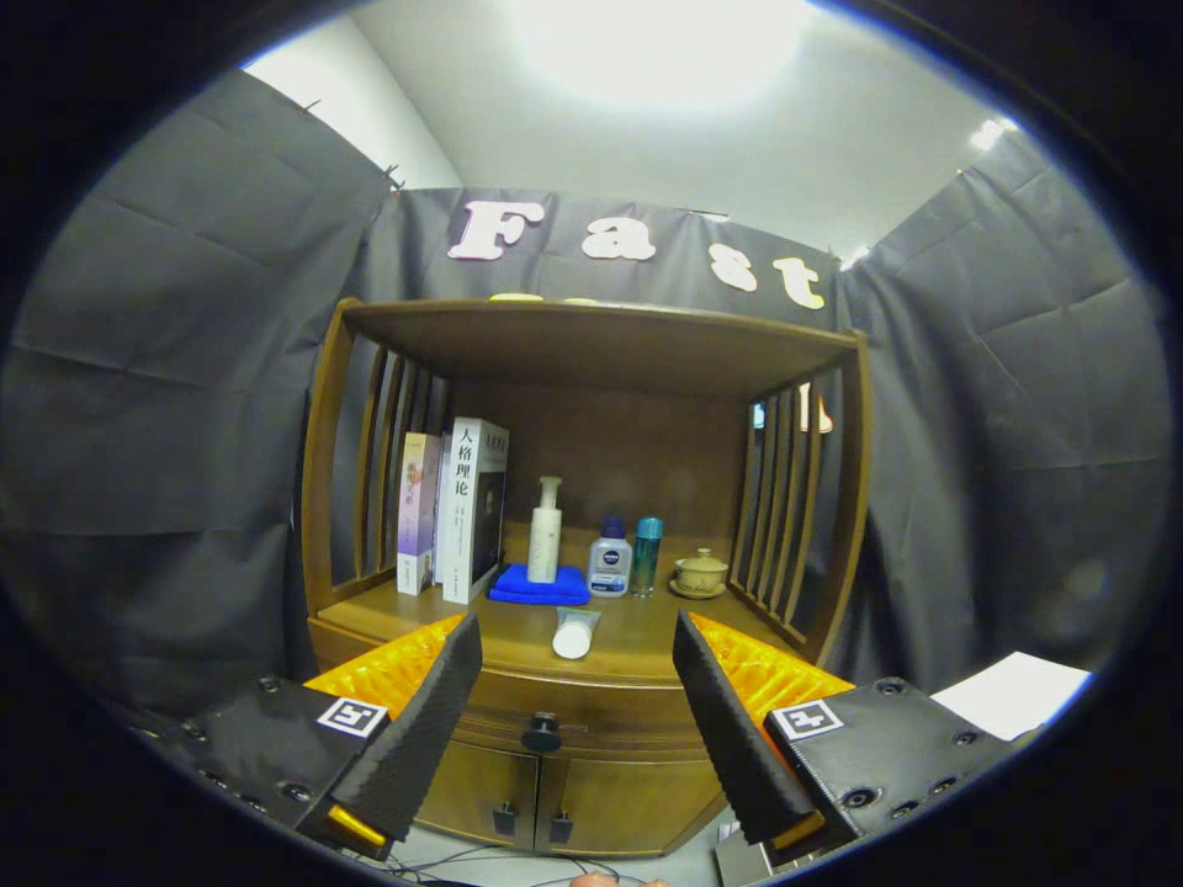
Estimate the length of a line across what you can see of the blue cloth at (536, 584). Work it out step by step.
Physical size ≈ 12.3 cm
Edge pixels: (495, 582), (586, 587)
Size in the image = √((586 − 495)² + (587 − 582)²) = 91 px
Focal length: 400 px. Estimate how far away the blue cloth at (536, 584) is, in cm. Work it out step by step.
Distance from the camera = focal length × physical size / size in the image = 400 × 12.3 / 91 = 54.1 cm
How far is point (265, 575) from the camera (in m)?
0.670
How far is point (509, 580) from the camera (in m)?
0.518
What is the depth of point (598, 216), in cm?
115.3
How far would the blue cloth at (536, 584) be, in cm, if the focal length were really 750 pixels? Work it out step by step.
Distance from the camera = focal length × physical size / size in the image = 750 × 12.3 / 91 = 101.4 cm
